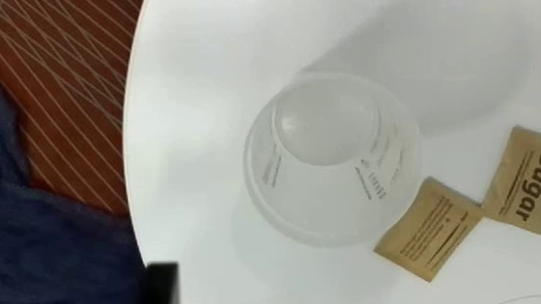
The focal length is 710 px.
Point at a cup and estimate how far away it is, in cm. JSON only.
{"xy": [332, 164], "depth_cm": 47.6}
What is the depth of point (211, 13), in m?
0.450
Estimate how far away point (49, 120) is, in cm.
75.1
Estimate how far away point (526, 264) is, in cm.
48.8
